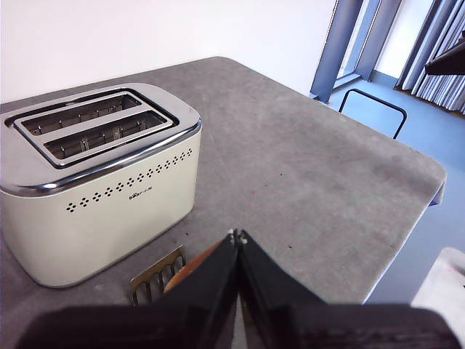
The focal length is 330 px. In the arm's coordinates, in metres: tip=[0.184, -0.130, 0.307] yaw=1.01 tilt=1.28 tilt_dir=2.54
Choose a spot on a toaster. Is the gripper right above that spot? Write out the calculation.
Toaster: pixel (102, 182)
Where the gripper would land: below the image
Offset right in the image ~ -0.124 m
Offset up in the image ~ 0.177 m
Image right, in the arm's axes = (cos(yaw), sin(yaw)) = (cos(1.01), sin(1.01)) = (0.532, 0.847)
Image up, in the arm's axes = (-sin(yaw), cos(yaw)) = (-0.847, 0.532)
Move = offset right * image right + offset up * image up = -0.124 * (0.532, 0.847) + 0.177 * (-0.847, 0.532) = (-0.216, -0.011) m
New position = tip + move = (0.184, -0.130) + (-0.216, -0.011) = (-0.032, -0.141) m
Length of the move = sqrt((-0.216)**2 + (-0.011)**2) = 0.216 m
Lined up (within 0.02 m)? 0.216 >= 0.02, so no
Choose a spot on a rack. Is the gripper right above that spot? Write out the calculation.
Rack: pixel (156, 273)
Where the gripper would land: below the image
Offset right in the image ~ -0.070 m
Offset up in the image ~ 0.168 m
Image right, in the arm's axes = (cos(yaw), sin(yaw)) = (cos(1.01), sin(1.01)) = (0.532, 0.847)
Image up, in the arm's axes = (-sin(yaw), cos(yaw)) = (-0.847, 0.532)
Move = offset right * image right + offset up * image up = -0.070 * (0.532, 0.847) + 0.168 * (-0.847, 0.532) = (-0.180, 0.030) m
New position = tip + move = (0.184, -0.130) + (-0.180, 0.030) = (0.004, -0.100) m
Length of the move = sqrt((-0.180)**2 + 0.030**2) = 0.182 m
Lined up (within 0.02 m)? 0.182 >= 0.02, so no
